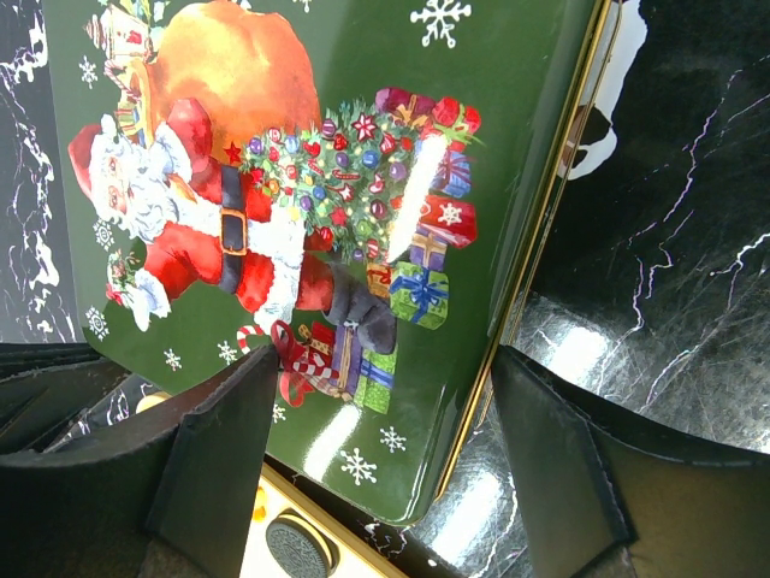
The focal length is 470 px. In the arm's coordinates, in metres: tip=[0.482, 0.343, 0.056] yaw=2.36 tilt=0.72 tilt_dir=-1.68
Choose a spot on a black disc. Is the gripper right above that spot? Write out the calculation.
Black disc: pixel (297, 553)
Going straight down, the gripper lands at: (384, 355)
Offset right in the image ≈ -0.081 m
Offset up in the image ≈ -0.162 m
Image right, in the arm's axes = (cos(yaw), sin(yaw)) = (cos(2.36), sin(2.36)) = (-0.710, 0.704)
Image up, in the arm's axes = (-sin(yaw), cos(yaw)) = (-0.704, -0.710)
Move = offset right × image right + offset up × image up = -0.081 × (-0.710, 0.704) + (-0.162) × (-0.704, -0.710) = (0.172, 0.058) m
New position = tip + move = (0.482, 0.343) + (0.172, 0.058) = (0.654, 0.401) m
Length of the move = √(0.172² + 0.058²) = 0.182 m
Lined up (within 0.02 m)? 0.182 ≥ 0.02, so no
